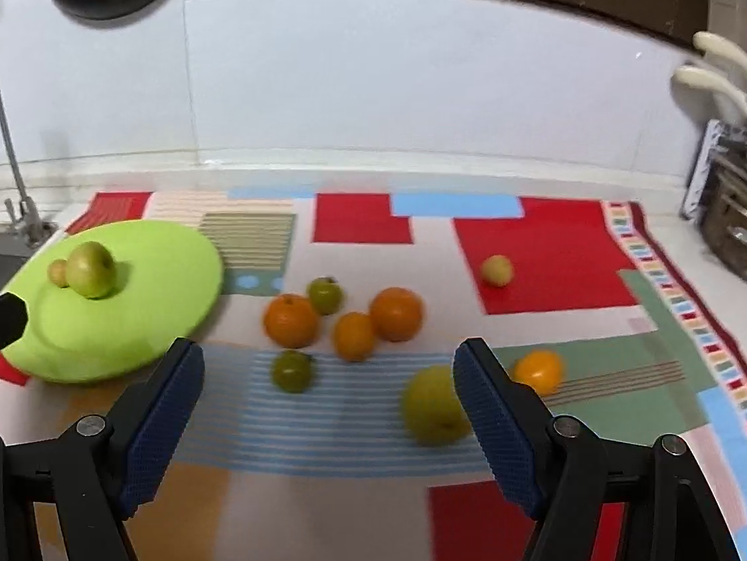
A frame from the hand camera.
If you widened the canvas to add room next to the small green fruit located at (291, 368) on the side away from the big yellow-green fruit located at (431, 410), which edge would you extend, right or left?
Left
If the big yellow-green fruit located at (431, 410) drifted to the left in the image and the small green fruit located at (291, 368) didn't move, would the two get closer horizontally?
Yes
